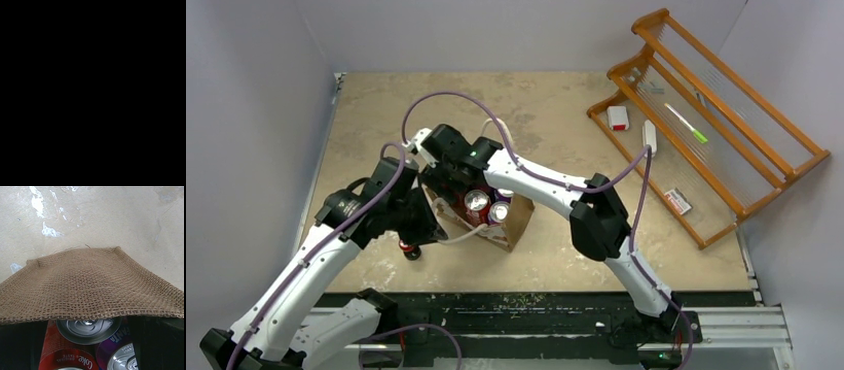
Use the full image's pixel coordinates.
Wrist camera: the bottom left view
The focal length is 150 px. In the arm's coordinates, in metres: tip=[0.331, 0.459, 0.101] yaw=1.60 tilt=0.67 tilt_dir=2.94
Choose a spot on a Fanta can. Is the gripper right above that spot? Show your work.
Fanta can: pixel (124, 356)
Spot straight below the gripper: (78, 277)
Error right in the image ≈ 0.028 m
Error up in the image ≈ -0.047 m
Image right, in the arm's axes = (cos(yaw), sin(yaw)) = (cos(1.60), sin(1.60)) = (-0.029, 1.000)
Image up, in the arm's axes = (-sin(yaw), cos(yaw)) = (-1.000, -0.029)
Move = error right * image right + error up * image up = 0.028 * (-0.029, 1.000) + (-0.047) * (-1.000, -0.029) = (0.046, 0.029) m
Goal = tip + move = (0.331, 0.459) + (0.046, 0.029) = (0.377, 0.488) m
Length of the move = sqrt(0.046^2 + 0.029^2) = 0.054 m
Lined up (within 0.02 m)? 0.054 >= 0.02, so no
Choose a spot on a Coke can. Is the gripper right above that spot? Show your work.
Coke can: pixel (65, 358)
Spot straight below the gripper: (78, 277)
Error right in the image ≈ -0.025 m
Error up in the image ≈ -0.052 m
Image right, in the arm's axes = (cos(yaw), sin(yaw)) = (cos(1.60), sin(1.60)) = (-0.029, 1.000)
Image up, in the arm's axes = (-sin(yaw), cos(yaw)) = (-1.000, -0.029)
Move = error right * image right + error up * image up = -0.025 * (-0.029, 1.000) + (-0.052) * (-1.000, -0.029) = (0.053, -0.023) m
Goal = tip + move = (0.331, 0.459) + (0.053, -0.023) = (0.384, 0.436) m
Length of the move = sqrt(0.053^2 + (-0.023)^2) = 0.058 m
Lined up (within 0.02 m)? 0.058 >= 0.02, so no
